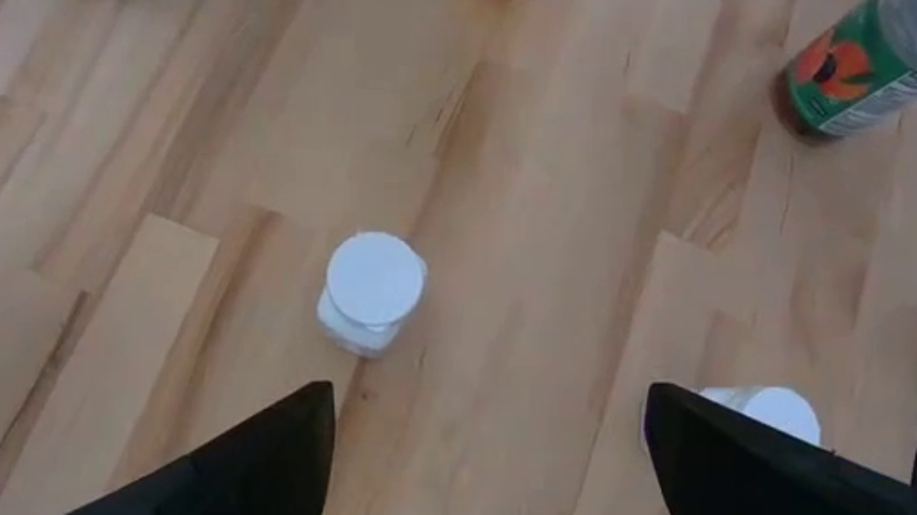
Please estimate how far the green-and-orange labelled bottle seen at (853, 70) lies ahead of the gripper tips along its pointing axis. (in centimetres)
25.7

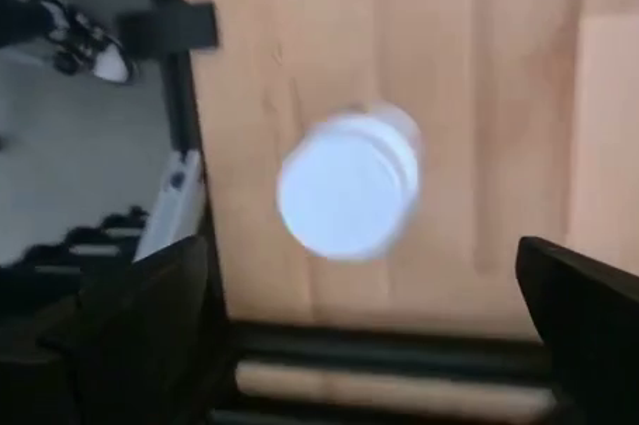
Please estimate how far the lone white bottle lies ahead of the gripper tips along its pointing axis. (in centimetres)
4.3

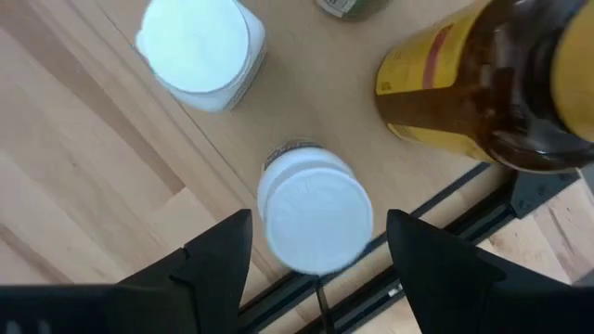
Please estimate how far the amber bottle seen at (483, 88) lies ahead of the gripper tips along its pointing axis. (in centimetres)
1.0

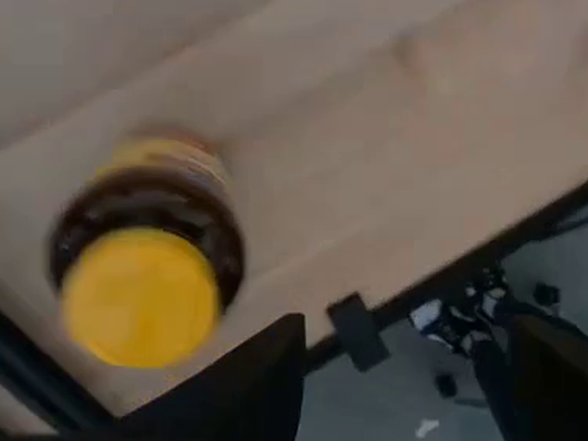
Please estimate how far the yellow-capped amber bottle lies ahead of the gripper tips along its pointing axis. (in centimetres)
5.2

